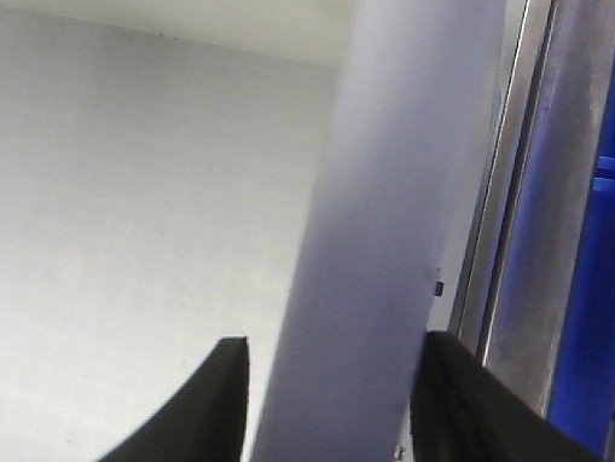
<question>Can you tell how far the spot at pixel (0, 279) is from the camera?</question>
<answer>13.3 inches.</answer>
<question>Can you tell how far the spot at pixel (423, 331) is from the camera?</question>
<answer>3.6 inches.</answer>
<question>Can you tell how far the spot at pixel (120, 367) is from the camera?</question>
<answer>12.3 inches.</answer>
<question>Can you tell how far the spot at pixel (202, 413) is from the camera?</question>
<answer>3.5 inches.</answer>
